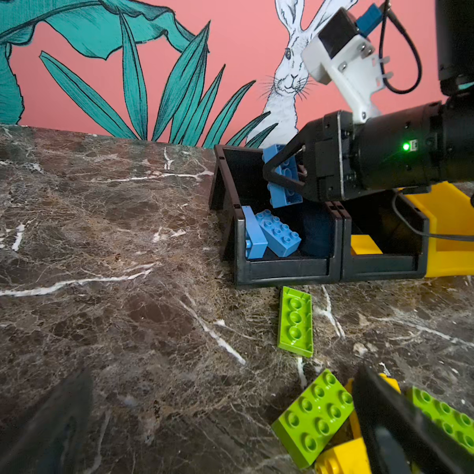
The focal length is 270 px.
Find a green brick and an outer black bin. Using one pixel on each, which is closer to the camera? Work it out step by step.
Green brick: pixel (315, 417), depth: about 20.2 cm
Outer black bin: pixel (246, 185), depth: about 39.9 cm
Comparison: 20.2 < 39.9
Closer to the camera: green brick
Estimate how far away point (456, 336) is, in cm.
30.3
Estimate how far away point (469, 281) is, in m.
0.373
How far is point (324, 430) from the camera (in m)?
0.197
